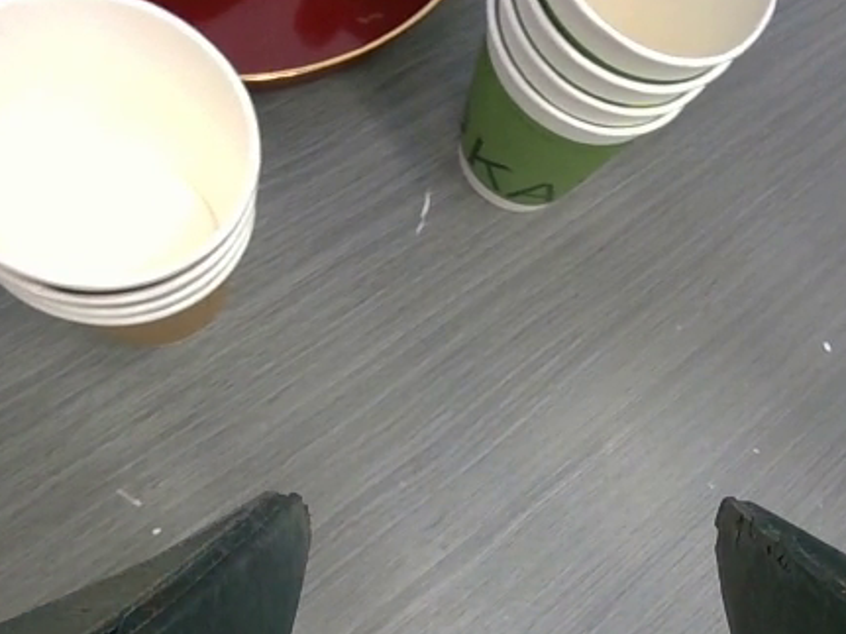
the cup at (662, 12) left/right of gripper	right
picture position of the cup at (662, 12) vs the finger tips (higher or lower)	higher
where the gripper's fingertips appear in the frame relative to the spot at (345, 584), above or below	above
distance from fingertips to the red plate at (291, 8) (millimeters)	326
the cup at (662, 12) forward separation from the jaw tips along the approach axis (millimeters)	208
